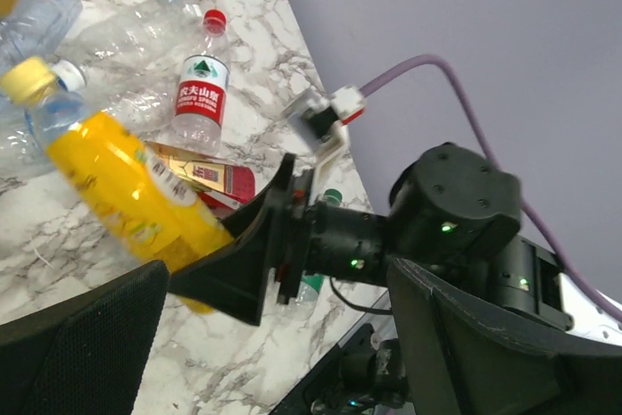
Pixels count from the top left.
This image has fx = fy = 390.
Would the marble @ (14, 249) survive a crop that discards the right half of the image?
yes

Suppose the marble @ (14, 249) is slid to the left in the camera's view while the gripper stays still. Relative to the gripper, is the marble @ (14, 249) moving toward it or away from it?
away from it

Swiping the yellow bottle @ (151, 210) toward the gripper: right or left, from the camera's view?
right

